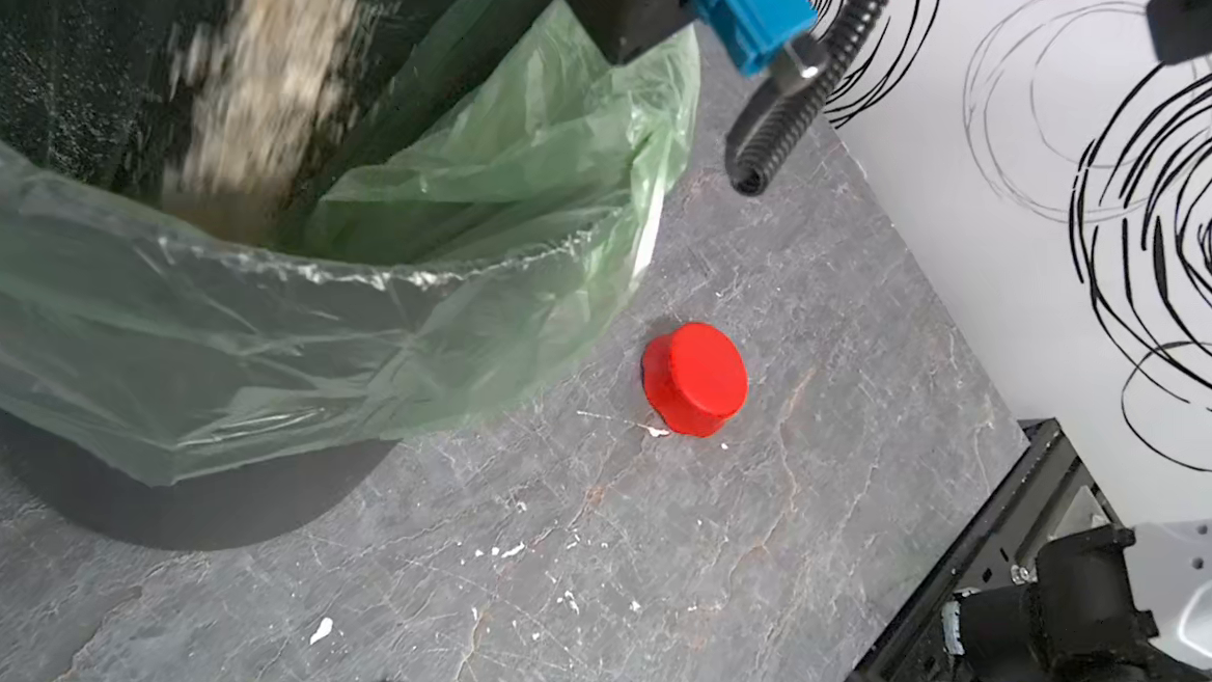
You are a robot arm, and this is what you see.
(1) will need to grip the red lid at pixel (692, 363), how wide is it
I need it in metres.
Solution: 0.070m
